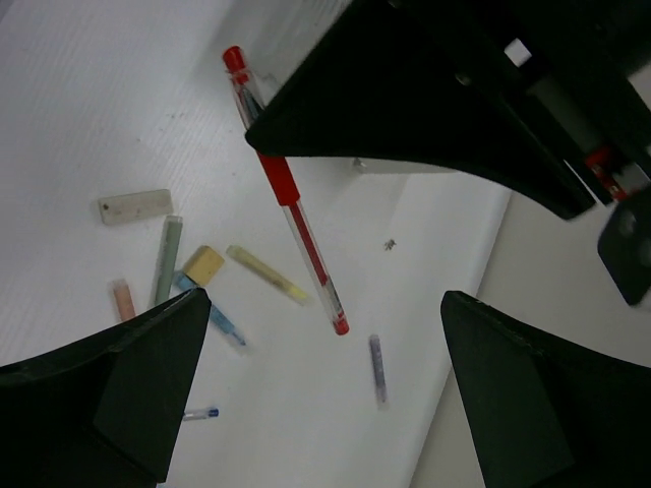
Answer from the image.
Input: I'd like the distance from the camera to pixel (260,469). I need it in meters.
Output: It's about 0.444 m away.
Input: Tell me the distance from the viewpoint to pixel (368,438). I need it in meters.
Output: 0.558 m.
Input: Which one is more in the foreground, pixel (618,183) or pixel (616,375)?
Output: Should be pixel (616,375).
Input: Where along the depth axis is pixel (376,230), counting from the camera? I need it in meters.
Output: Maybe 0.517 m.
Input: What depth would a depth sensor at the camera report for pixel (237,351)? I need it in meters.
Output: It's roughly 0.406 m from the lens.
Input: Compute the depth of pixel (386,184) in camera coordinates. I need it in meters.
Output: Maybe 0.517 m.
